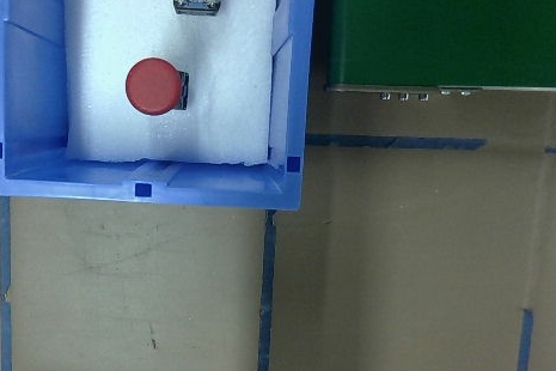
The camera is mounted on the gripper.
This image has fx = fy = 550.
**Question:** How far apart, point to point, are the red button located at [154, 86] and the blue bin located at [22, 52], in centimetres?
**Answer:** 9.1 centimetres.

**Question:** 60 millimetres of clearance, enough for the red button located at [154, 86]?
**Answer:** Yes.

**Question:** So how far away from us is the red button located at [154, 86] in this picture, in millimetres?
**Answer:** 372 millimetres.

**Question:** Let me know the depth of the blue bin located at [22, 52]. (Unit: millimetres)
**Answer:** 370 millimetres.

